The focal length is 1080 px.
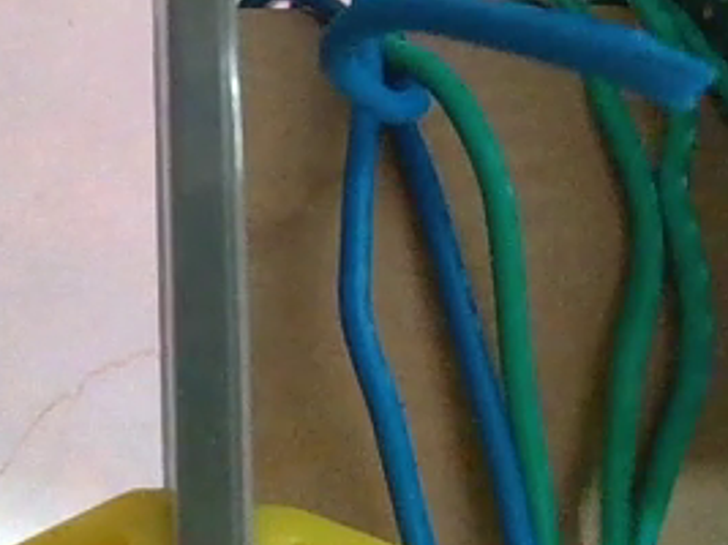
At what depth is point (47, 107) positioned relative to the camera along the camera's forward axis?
17.74 inches

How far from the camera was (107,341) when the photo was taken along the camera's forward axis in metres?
0.505

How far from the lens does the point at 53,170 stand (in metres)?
0.458

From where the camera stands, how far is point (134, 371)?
528mm

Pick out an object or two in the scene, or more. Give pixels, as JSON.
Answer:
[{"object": "cardboard core", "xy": [290, 298]}, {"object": "cables", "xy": [530, 25]}]

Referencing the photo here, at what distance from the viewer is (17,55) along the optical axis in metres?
0.431

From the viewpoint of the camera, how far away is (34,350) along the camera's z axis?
45.9 cm

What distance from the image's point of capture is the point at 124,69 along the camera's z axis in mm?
494
